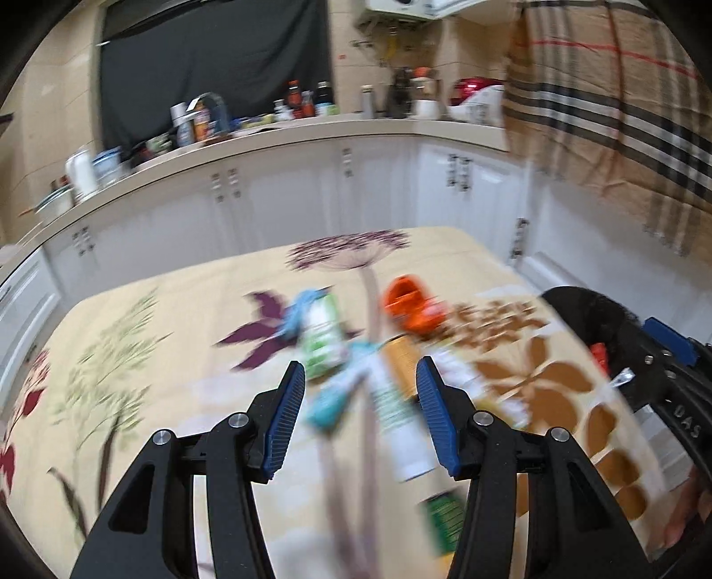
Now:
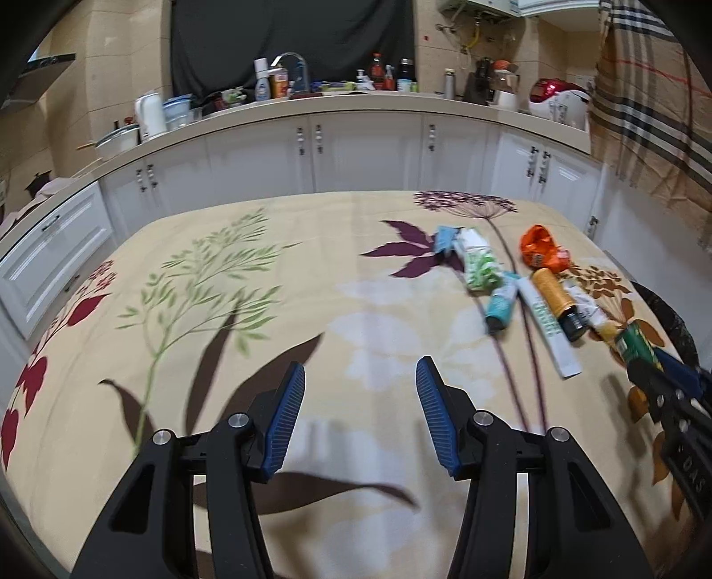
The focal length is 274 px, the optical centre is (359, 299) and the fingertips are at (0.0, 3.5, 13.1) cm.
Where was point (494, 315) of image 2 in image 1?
[314, 416]
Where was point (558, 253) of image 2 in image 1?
[426, 309]
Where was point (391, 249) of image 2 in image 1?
[243, 333]
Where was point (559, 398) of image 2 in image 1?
[394, 505]
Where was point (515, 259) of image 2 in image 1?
[382, 320]
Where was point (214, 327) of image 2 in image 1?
[108, 427]
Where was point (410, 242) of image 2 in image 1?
[262, 322]
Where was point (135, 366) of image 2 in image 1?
[67, 458]
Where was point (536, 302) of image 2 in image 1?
[381, 387]
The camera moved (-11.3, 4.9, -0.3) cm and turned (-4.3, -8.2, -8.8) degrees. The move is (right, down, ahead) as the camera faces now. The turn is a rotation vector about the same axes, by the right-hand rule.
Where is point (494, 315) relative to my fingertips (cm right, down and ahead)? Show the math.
In image 1: (314, 416)
Lens distortion: too large to triangulate
Estimated depth ~ 17.8 cm
Right of the camera ~ 9.6 cm
Down from the camera ~ 1.2 cm
Offset = (right, down, depth) - fingertips = (9.6, 1.2, 17.8) - (0.0, 3.5, 13.1) = (9.6, -2.3, 4.7) cm
Between the fingers? no
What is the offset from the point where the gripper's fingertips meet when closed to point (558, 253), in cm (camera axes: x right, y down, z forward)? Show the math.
In image 1: (426, 309)
Lens distortion: too large to triangulate
Estimated depth ~ 22.2 cm
Right of the camera ~ 20.3 cm
Down from the camera ~ -4.7 cm
Offset = (right, down, depth) - fingertips = (20.3, -4.7, 22.2) - (0.0, 3.5, 13.1) = (20.3, -8.2, 9.1) cm
Between the fingers? no
